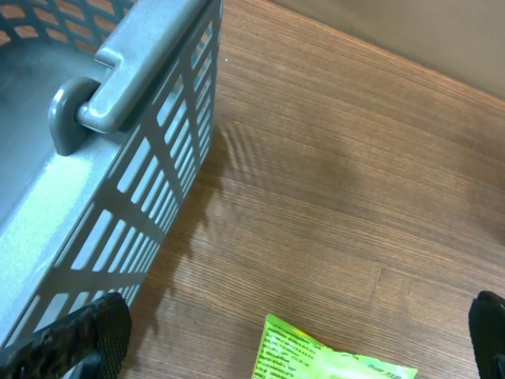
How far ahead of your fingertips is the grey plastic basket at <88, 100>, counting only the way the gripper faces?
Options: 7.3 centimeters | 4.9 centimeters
4.9 centimeters
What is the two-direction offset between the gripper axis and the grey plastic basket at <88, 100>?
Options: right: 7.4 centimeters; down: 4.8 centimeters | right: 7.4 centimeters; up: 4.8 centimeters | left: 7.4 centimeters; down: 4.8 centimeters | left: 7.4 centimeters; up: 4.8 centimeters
left: 7.4 centimeters; up: 4.8 centimeters
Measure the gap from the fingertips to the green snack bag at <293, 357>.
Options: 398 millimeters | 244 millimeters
244 millimeters
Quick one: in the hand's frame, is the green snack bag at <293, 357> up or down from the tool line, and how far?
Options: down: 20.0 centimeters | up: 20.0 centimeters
down: 20.0 centimeters
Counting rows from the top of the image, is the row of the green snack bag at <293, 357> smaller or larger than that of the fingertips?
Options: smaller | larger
larger
